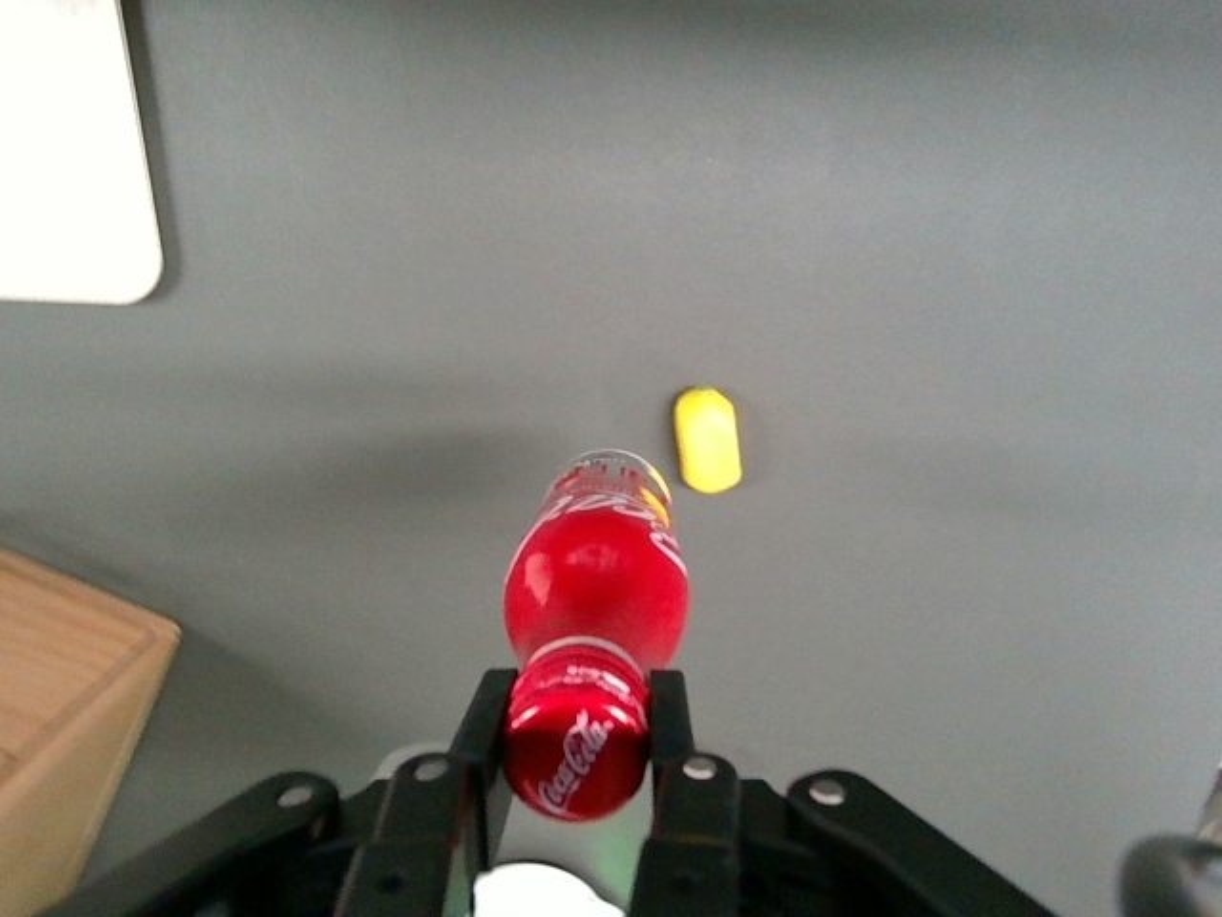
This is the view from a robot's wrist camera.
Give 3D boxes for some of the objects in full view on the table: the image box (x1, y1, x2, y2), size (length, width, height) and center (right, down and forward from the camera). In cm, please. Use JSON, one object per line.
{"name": "yellow plastic capsule", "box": [674, 388, 743, 493], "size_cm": [7.4, 4.4, 4.4], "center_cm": [6.9, -1.6, 54.7]}

